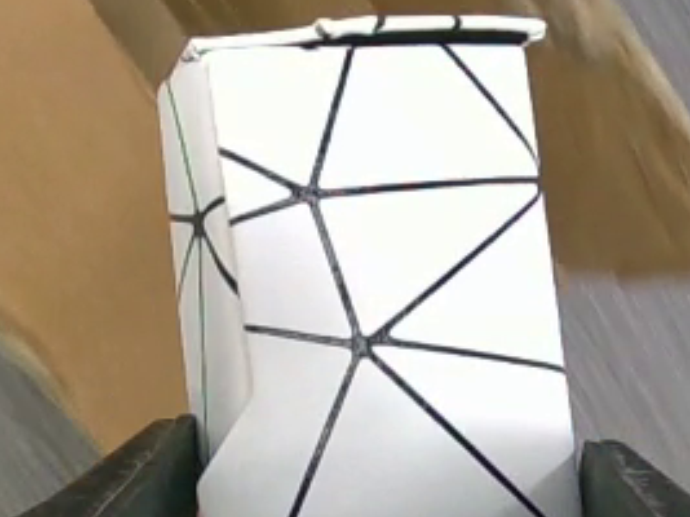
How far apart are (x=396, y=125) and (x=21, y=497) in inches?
8.18

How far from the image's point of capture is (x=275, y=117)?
13.4 cm

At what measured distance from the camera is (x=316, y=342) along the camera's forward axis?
131mm

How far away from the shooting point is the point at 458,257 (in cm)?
13.6

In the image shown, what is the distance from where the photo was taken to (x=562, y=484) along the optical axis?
0.134 metres

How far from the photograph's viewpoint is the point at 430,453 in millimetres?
131

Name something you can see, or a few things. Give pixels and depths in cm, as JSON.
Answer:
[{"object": "white packet", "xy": [383, 272], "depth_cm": 13.3}]

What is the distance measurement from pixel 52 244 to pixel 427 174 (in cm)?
12.8

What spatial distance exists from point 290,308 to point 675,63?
330 millimetres

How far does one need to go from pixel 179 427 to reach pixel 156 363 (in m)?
0.103

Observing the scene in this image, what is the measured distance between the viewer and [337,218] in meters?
0.133

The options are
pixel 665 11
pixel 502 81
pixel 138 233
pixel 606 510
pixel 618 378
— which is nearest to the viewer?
pixel 606 510

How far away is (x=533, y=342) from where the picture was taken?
136 millimetres

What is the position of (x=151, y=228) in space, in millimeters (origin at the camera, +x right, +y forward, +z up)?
(-46, 245, 7)

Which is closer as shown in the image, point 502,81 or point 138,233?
point 502,81

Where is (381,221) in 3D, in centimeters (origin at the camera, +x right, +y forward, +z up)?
(0.5, 13.4, 0.5)

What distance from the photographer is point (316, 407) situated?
5.11 inches

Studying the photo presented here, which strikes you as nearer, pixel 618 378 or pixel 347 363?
pixel 347 363
